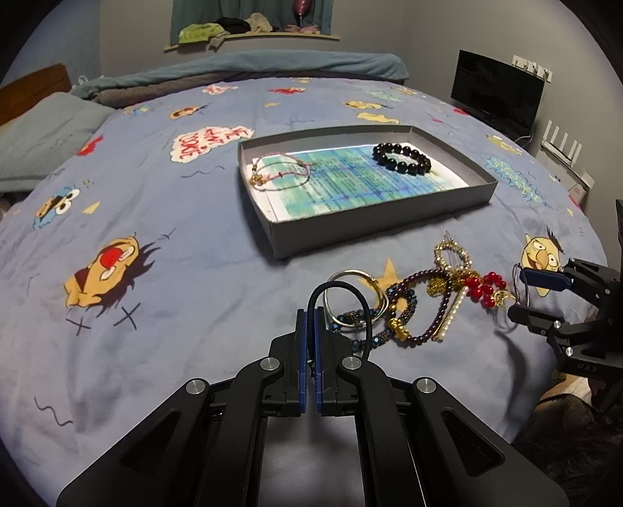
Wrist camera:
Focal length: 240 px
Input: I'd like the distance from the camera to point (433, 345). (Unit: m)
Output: About 0.15 m
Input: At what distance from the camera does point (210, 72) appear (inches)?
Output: About 31 in
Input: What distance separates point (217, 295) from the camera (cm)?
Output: About 16 cm
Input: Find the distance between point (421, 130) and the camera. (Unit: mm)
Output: About 333 mm
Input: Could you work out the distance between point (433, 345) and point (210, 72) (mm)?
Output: About 1231 mm
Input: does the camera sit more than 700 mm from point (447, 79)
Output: Yes
